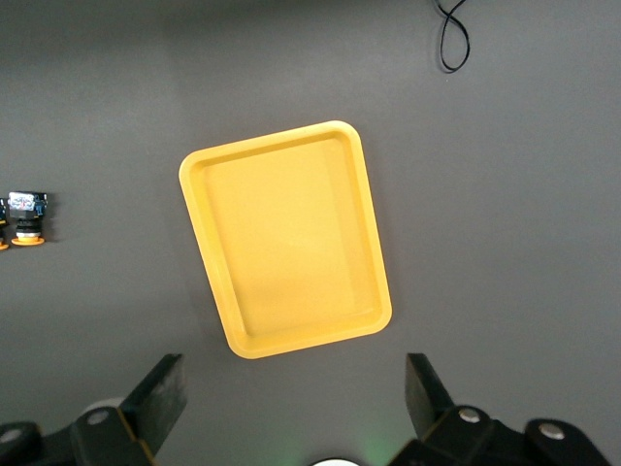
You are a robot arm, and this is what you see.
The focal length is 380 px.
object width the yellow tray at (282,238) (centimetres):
26.6
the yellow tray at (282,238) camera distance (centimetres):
58.9
